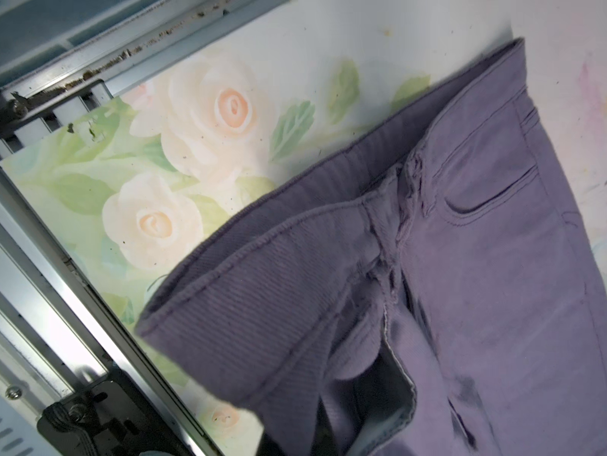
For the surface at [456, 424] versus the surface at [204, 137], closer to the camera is the surface at [204, 137].
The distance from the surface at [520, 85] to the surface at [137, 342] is 37 cm.
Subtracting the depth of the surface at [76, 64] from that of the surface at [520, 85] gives 3 cm.
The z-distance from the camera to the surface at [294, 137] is 20 cm.
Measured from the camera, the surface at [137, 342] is 20 cm away.
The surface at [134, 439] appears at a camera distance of 19 cm.
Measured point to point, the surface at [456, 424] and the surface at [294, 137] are 32 cm apart.
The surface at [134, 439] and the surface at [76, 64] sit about 28 cm from each other.
